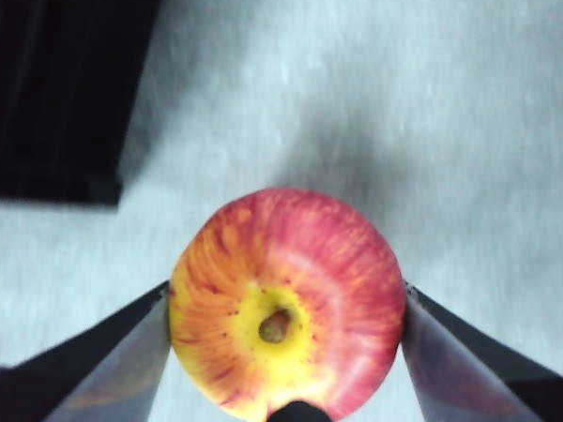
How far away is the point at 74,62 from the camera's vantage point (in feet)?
0.488

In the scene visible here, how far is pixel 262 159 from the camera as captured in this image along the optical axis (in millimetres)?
178

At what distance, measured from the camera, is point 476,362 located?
87mm

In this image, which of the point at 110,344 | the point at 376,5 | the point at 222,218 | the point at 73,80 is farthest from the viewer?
the point at 376,5

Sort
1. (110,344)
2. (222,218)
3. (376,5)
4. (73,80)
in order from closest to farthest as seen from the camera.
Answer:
1. (110,344)
2. (222,218)
3. (73,80)
4. (376,5)

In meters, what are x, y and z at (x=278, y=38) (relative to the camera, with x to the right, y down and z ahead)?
(-0.001, -0.072, 0.178)

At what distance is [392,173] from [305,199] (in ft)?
0.229

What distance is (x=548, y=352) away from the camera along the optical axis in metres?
0.156

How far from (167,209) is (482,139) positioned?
0.434ft

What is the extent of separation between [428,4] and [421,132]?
0.051m

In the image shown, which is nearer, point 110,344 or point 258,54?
point 110,344

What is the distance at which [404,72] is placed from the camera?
0.168m

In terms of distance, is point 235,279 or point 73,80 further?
point 73,80

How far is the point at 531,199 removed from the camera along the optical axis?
158 mm

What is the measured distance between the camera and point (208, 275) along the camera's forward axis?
0.108 meters

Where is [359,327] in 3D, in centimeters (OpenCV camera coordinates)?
(1.9, 2.8, 10.2)

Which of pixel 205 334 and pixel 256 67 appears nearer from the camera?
pixel 205 334

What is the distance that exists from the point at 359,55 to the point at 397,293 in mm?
106

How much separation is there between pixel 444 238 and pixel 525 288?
0.035m

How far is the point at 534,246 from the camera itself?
158 mm

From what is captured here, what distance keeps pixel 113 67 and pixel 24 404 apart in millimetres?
139

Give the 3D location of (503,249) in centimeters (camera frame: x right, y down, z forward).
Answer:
(8.5, 1.5, 16.0)

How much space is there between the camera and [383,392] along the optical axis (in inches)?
6.58
